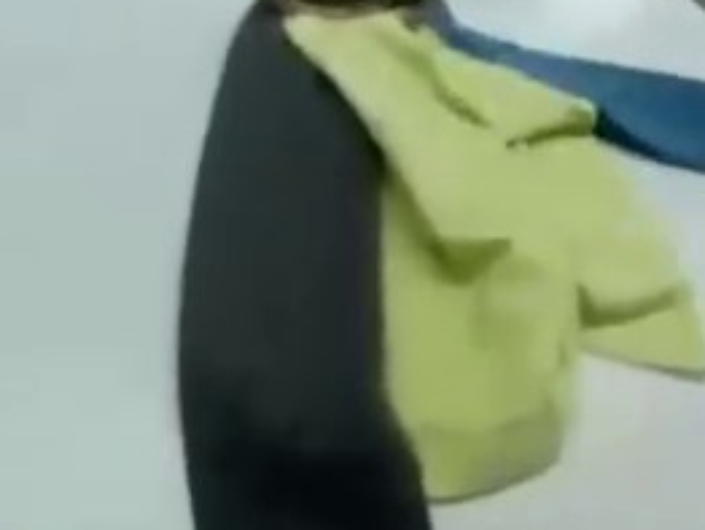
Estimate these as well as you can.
Operator: Between the spot at pixel (273, 146) and the spot at pixel (671, 55), which is further from where the shot was taken?
Robot: the spot at pixel (671, 55)
Operator: Between the spot at pixel (523, 509) and the spot at pixel (622, 213), which is further from where the shot was taken?
Robot: the spot at pixel (622, 213)
Operator: Between the spot at pixel (65, 456) and the spot at pixel (523, 224), which is further from where the shot was taken?
Robot: the spot at pixel (523, 224)
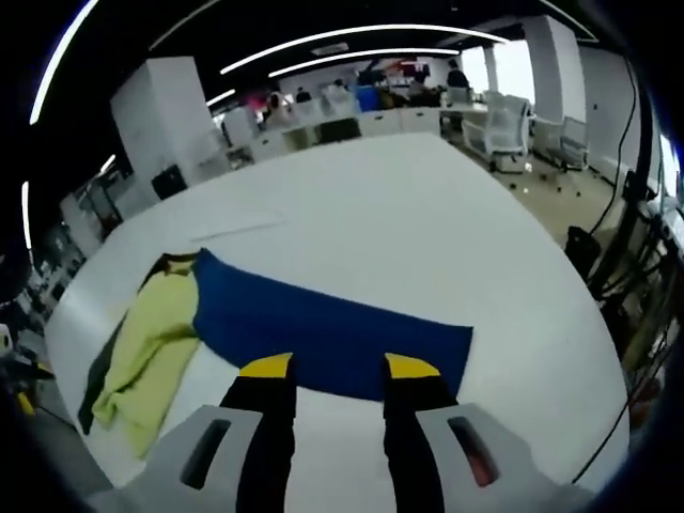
Operator: Between the spot at pixel (381, 270) and the spot at pixel (452, 140), which is further from where the shot was taken?
Robot: the spot at pixel (452, 140)
Operator: Between the spot at pixel (448, 91) and the spot at pixel (364, 124), which is further from where the shot was taken?
Robot: the spot at pixel (448, 91)
Operator: Between the spot at pixel (399, 254) and the spot at pixel (305, 395), which is further from where the shot was taken?
Robot: the spot at pixel (399, 254)
